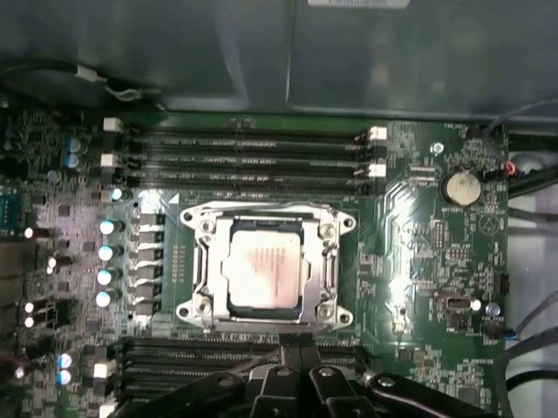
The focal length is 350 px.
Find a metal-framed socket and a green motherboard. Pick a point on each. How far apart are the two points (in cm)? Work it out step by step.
Metal-framed socket: pixel (202, 262), depth ≈ 19.9 cm
Green motherboard: pixel (418, 236), depth ≈ 20.4 cm
Offset in the image plane ≈ 12.7 cm
Depth offset = 20.4 - 19.9 = 0.5 cm
Total distance = √(offset in the image plane² + depth offset²) = √(12.7² + 0.5²) = 12.7 cm
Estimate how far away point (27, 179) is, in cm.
20.5
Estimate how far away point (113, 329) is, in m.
0.202
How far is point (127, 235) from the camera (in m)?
0.204
